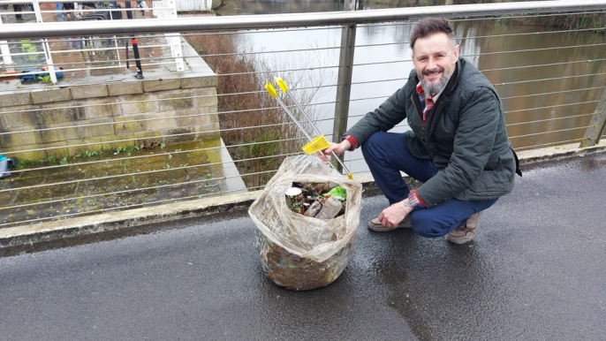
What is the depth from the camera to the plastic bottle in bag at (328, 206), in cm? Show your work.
Edges: (336, 198), (323, 219)
True size across the line of sight ≈ 11.9 cm
Size in pixels = √((336 − 323)² + (219 − 198)²) = 25 px
Focal length ≈ 420 px
Distance = focal length × true size ÷ size in pixels = 420 × 11.9 ÷ 25 = 199.9 cm
